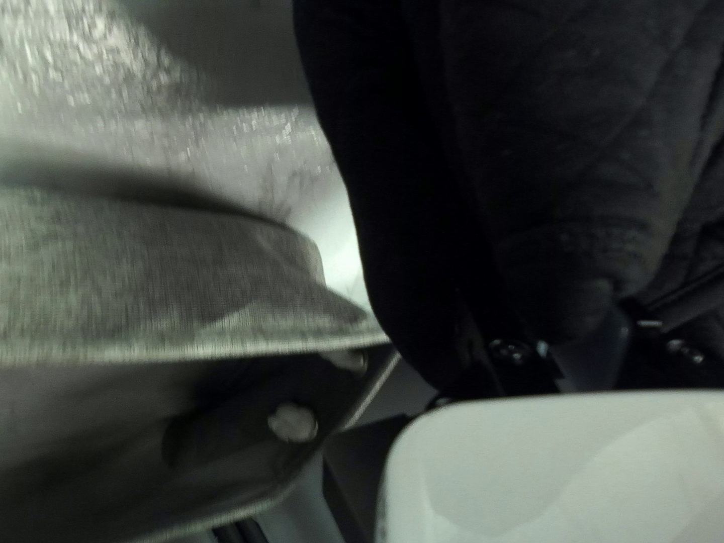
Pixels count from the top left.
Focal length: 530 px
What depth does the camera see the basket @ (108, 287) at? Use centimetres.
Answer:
~22.3cm
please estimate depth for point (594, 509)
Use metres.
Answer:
~0.066m
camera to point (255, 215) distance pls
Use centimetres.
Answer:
~36.8cm
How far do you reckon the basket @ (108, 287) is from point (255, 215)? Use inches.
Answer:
~6.2in
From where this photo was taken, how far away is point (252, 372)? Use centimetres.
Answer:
~46.0cm
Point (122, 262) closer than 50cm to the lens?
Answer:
yes
